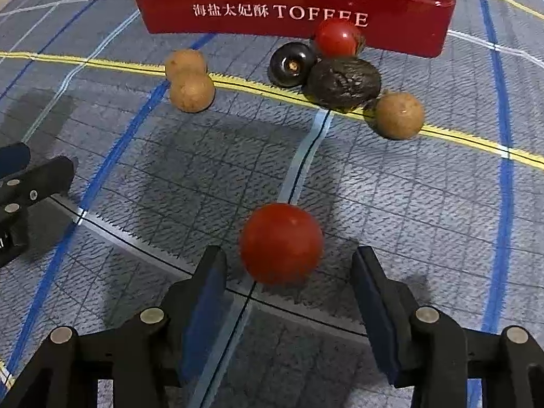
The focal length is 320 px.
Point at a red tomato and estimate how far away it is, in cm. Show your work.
Location: (280, 240)
Edge pixels: (239, 243), (322, 243)
Apparent size = 322 - 239 = 83 px
Real size ≈ 3.0 cm
Depth = focal length × real size / apparent size = 320 × 3.0 / 83 = 11.6 cm
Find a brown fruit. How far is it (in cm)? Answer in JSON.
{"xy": [398, 113], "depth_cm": 14.4}
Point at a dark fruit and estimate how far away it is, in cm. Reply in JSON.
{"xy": [291, 62], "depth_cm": 16.9}
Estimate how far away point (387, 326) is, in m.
0.073
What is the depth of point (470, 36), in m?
0.208
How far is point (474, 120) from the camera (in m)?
0.163
